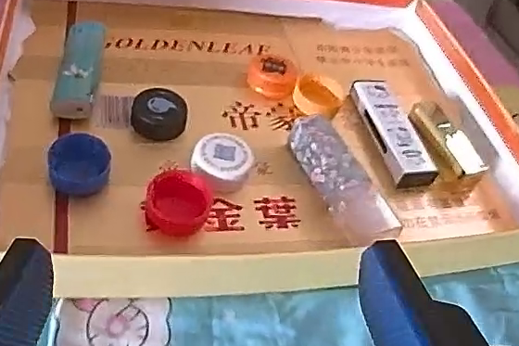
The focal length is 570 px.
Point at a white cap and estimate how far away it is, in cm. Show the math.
Position in the image: (223, 156)
Edges: (198, 140), (248, 178)
Span in pixels = √((248 − 198)² + (178 − 140)²) = 63 px
True span ≈ 3.1 cm
Depth = focal length × true span / span in pixels = 570 × 3.1 / 63 = 28.0 cm
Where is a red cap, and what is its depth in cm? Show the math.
Position in the image: (178, 202)
Edges: (145, 194), (211, 211)
Span in pixels = √((211 − 145)² + (211 − 194)²) = 68 px
True span ≈ 3.2 cm
Depth = focal length × true span / span in pixels = 570 × 3.2 / 68 = 26.8 cm
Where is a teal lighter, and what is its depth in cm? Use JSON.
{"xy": [75, 71], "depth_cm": 30.8}
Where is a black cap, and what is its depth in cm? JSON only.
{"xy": [160, 113], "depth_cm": 29.6}
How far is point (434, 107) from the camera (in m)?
0.338
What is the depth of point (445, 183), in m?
0.311
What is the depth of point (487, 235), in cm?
24.2
